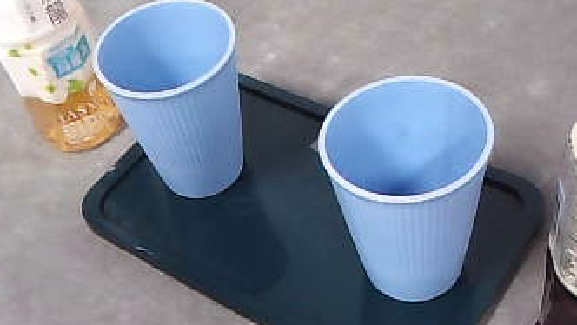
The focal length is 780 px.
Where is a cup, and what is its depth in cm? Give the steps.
Pixel: (405, 145)
Edge pixels: (372, 280), (420, 78)
Size in pixels = sqrt((420 - 372)**2 + (280 - 78)**2) = 208 px
Real size ~ 11.3 cm
Distance = focal length * real size / size in pixels = 780 * 11.3 / 208 = 42.4 cm
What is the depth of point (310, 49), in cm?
58.8
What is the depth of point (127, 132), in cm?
56.5
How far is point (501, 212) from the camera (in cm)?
47.0
